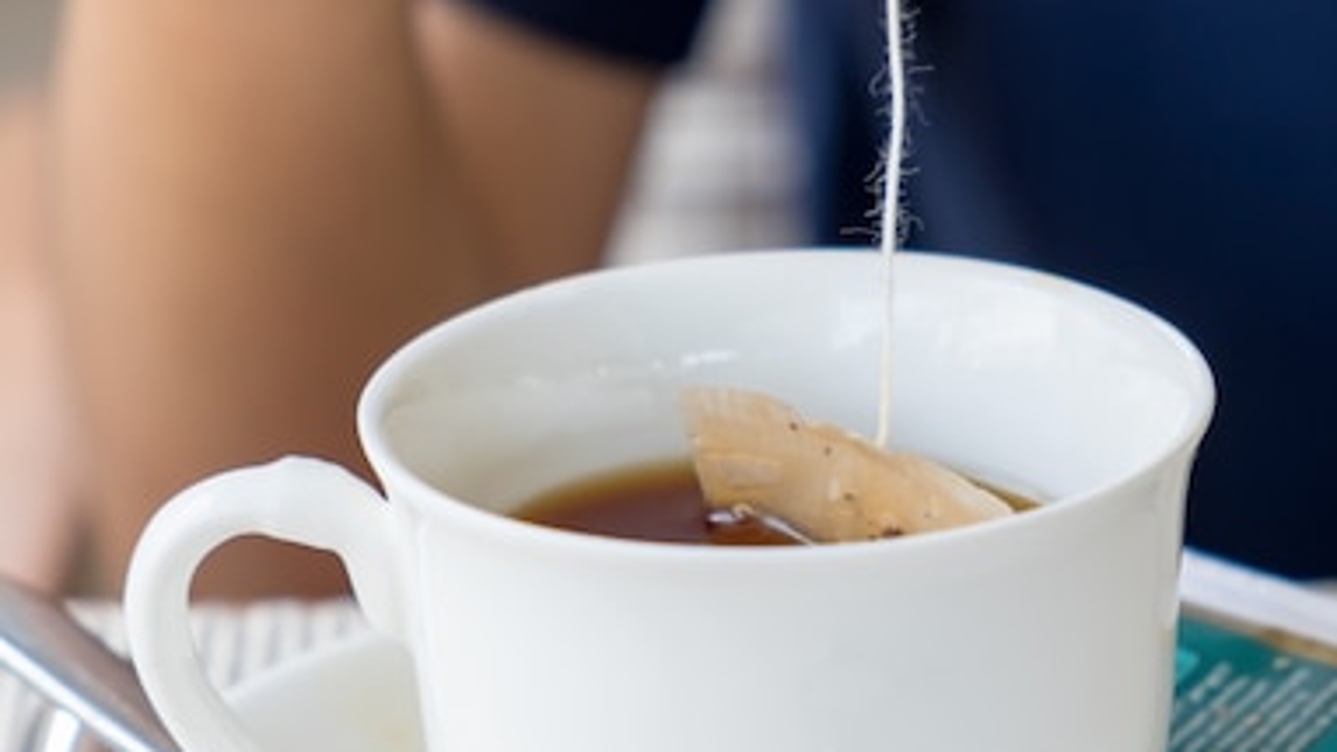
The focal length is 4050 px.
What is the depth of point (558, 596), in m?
0.386
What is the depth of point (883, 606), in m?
0.381
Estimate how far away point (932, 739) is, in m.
0.389
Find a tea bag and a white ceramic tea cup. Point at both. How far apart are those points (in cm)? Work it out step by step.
Tea bag: pixel (820, 473), depth ≈ 42.6 cm
White ceramic tea cup: pixel (747, 690), depth ≈ 38.4 cm
Gap across the image ≈ 2.2 cm
Depth gap = 42.6 - 38.4 = 4.2 cm
Total distance = sqrt(gap across the image^2 + depth gap^2) = sqrt(2.2^2 + 4.2^2) = 4.7 cm
